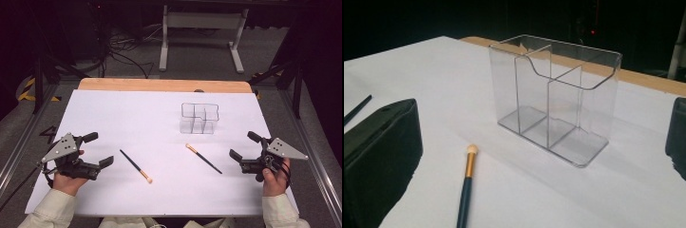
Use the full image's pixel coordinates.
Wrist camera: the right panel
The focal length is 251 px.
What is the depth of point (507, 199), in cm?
21.5
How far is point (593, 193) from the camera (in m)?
0.217
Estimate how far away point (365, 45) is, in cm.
89.9
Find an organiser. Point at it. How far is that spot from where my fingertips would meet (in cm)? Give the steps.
Where the fingertips would meet: pixel (539, 104), depth ≈ 11.2 cm
Organiser: pixel (555, 102), depth ≈ 23.3 cm
Forward = object depth - fingertip depth = 23.3 - 11.2 = 12.1 cm
Right of the fingertips ≈ 2.4 cm
Down from the fingertips ≈ 0.5 cm
Distance = sqrt(forward^2 + right^2 + down^2) = sqrt(12.1^2 + 2.4^2 + 0.5^2) = 12.3 cm
